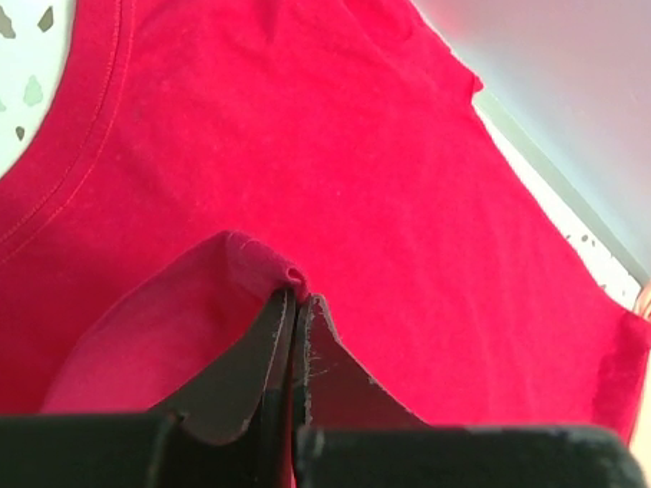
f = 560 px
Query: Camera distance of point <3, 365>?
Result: about 9.8 inches
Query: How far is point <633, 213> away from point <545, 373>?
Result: about 7.5 inches
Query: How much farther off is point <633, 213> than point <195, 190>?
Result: about 10.4 inches
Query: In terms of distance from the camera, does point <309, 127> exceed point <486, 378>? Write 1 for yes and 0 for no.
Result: 0
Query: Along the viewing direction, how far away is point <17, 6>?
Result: about 9.5 inches
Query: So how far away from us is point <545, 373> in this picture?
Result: about 20.7 inches
